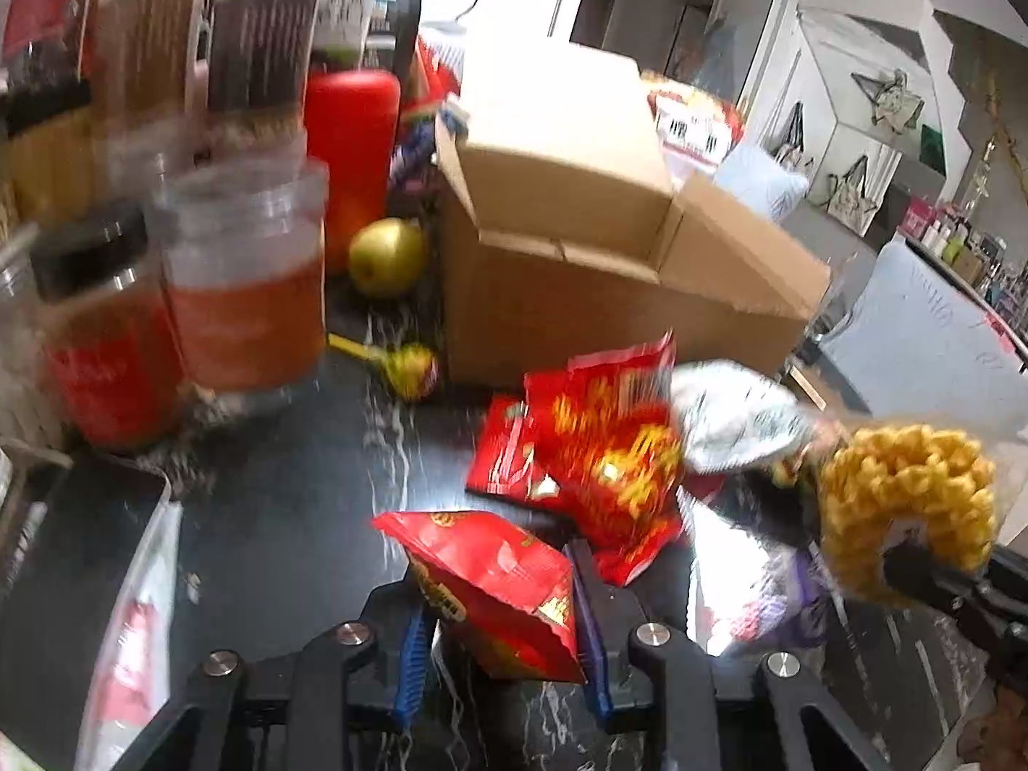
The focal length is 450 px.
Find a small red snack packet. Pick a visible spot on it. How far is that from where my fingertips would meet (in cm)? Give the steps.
Where the fingertips would meet: pixel (496, 550), depth ≈ 13.1 cm
Small red snack packet: pixel (497, 586), depth ≈ 9.1 cm
Forward = object depth − fingertip depth = 9.1 − 13.1 = -4.0 cm
Right of the fingertips ≈ 0.0 cm
Down from the fingertips ≈ -0.3 cm
Total distance = √(forward² + right² + down²) = √((-4.0)² + 0.0² + (-0.3)²) = 4.0 cm
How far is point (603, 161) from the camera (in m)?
0.377
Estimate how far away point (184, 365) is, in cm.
18.2
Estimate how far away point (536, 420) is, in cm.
16.9
